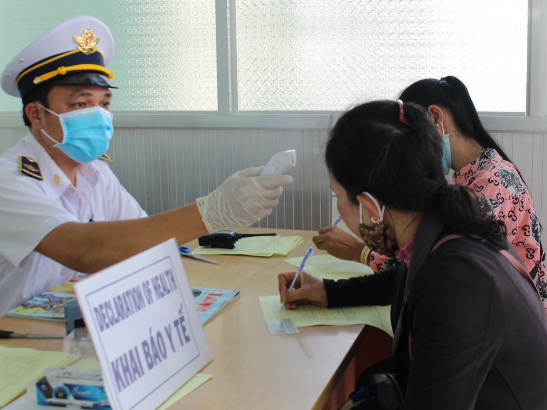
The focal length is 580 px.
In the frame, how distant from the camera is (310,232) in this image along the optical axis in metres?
2.21

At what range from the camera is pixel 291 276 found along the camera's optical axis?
141 cm

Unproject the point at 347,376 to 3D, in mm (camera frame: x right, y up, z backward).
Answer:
(211, -492, -1644)

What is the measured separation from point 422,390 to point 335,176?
433mm

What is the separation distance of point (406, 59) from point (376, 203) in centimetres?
132

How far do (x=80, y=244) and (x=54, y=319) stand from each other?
0.18 m

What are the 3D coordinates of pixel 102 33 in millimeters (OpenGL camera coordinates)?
(-558, 562, -1908)

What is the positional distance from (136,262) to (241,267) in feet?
2.70

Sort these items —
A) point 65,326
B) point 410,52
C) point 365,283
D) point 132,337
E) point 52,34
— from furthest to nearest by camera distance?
point 410,52 → point 52,34 → point 365,283 → point 65,326 → point 132,337

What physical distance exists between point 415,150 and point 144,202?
1.76 meters

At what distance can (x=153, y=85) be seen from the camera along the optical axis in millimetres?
2549

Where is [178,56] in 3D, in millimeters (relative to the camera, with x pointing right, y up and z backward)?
(-404, 632, -2485)

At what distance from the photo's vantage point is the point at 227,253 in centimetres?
189

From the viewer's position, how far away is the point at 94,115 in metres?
1.75

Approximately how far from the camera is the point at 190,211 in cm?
132

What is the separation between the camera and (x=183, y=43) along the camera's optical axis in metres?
2.47

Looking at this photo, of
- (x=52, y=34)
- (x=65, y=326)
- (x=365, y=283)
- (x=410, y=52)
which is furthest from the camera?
(x=410, y=52)

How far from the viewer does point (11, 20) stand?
107 inches

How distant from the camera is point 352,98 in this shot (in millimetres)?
2314

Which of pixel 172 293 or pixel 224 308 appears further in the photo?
pixel 224 308

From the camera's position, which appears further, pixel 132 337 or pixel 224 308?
pixel 224 308

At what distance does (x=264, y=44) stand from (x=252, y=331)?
4.83 feet

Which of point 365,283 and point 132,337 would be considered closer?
point 132,337
